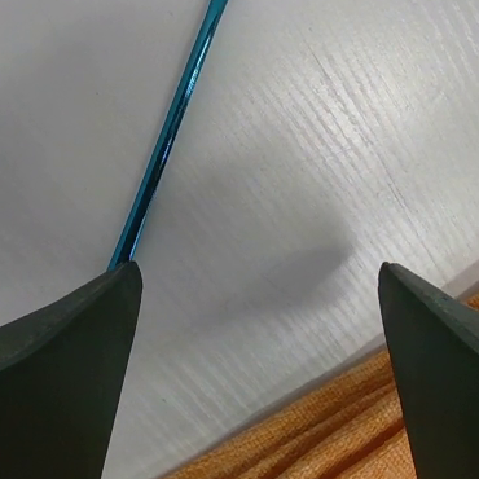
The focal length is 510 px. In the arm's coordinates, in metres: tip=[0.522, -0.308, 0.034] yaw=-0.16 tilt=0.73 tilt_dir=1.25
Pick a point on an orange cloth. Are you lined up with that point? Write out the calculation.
Orange cloth: at (330, 455)
Spot straight below the gripper: (251, 262)
Error right in the image ~ 0.024 m
Error up in the image ~ -0.061 m
Image right, in the arm's axes = (cos(yaw), sin(yaw)) = (cos(-0.16), sin(-0.16)) = (0.987, -0.159)
Image up, in the arm's axes = (-sin(yaw), cos(yaw)) = (0.159, 0.987)
Move = error right * image right + error up * image up = 0.024 * (0.987, -0.159) + (-0.061) * (0.159, 0.987) = (0.014, -0.064) m
Goal = tip + move = (0.522, -0.308) + (0.014, -0.064) = (0.536, -0.372) m
Length of the move = sqrt(0.014**2 + (-0.064)**2) = 0.066 m
Lined up (within 0.02 m)? 0.066 >= 0.02, so no
